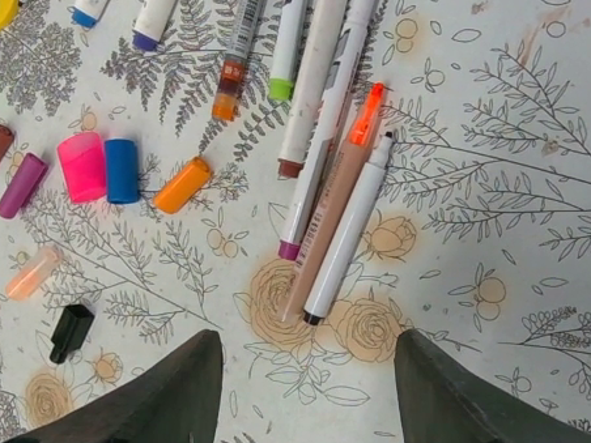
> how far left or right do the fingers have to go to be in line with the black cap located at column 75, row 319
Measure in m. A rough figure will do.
left: 0.12
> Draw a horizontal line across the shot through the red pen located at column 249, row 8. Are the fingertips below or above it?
below
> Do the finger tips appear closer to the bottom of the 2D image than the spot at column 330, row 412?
no
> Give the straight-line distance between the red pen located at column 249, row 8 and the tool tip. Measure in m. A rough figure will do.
0.17
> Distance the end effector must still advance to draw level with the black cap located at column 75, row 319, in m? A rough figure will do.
0.09
